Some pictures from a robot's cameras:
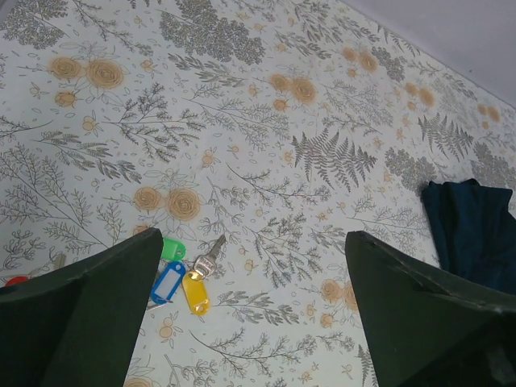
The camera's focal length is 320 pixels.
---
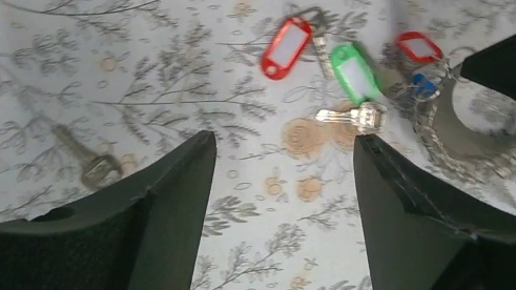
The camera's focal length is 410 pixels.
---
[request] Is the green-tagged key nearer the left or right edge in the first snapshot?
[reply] left
